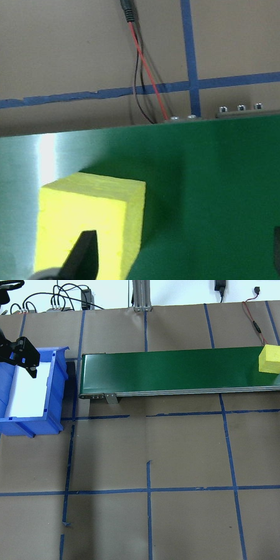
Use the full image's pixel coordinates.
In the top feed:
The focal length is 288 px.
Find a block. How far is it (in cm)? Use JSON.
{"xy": [90, 224], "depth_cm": 19.2}
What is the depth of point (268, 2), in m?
0.294
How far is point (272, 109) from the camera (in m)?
0.291
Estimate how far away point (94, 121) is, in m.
0.320
